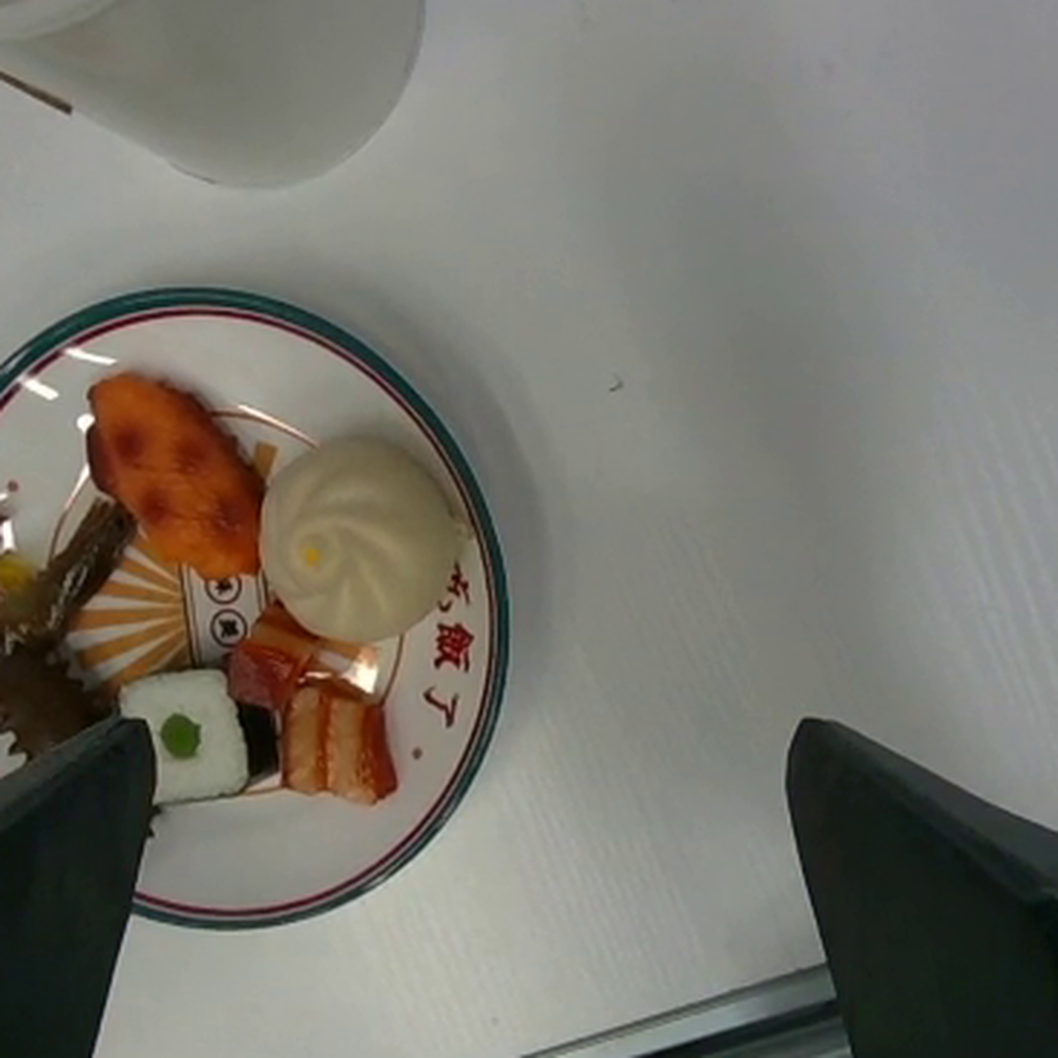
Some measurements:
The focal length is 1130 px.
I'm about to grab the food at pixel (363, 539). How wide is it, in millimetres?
approximately 55 mm
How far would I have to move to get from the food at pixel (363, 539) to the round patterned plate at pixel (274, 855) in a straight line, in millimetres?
approximately 115 mm
